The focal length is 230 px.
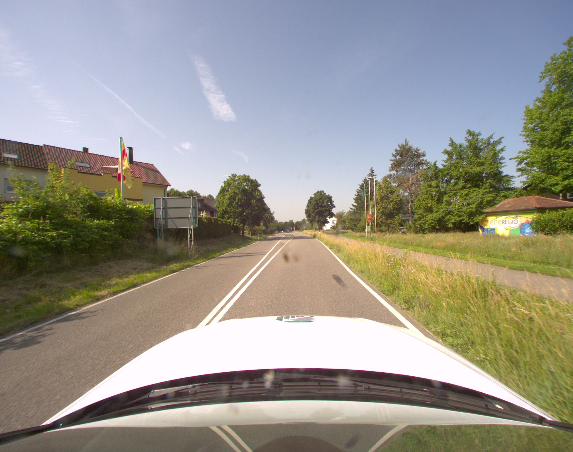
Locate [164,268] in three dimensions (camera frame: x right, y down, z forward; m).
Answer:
(-5.19, 1.79, 9.94)

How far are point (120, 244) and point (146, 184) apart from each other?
21604 mm

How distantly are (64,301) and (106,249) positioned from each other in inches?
214

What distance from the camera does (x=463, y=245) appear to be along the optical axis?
11.3m

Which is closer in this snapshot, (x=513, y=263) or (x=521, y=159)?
(x=513, y=263)

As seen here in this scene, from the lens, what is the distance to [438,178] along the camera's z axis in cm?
2662

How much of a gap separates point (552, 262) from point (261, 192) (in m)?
35.7

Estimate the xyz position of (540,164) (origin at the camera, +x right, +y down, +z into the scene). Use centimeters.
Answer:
(2485, -598, 2188)

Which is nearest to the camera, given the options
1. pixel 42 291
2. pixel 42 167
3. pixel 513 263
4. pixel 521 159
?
pixel 42 291

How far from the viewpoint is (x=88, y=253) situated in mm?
9225

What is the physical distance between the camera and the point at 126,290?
6.53 m

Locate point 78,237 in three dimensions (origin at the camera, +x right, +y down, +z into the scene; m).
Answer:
(-7.83, 0.42, 8.86)

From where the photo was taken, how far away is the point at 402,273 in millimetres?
5525

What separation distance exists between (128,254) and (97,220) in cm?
206

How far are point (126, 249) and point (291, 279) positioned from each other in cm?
881

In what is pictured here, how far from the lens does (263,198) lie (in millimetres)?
36944

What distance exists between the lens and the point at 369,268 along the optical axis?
693cm

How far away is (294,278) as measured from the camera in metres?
7.07

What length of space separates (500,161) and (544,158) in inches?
123

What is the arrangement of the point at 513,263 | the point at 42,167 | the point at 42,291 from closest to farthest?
the point at 42,291, the point at 513,263, the point at 42,167

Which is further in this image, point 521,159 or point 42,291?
point 521,159

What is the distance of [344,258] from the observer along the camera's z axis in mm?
11399

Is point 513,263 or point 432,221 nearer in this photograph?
point 513,263
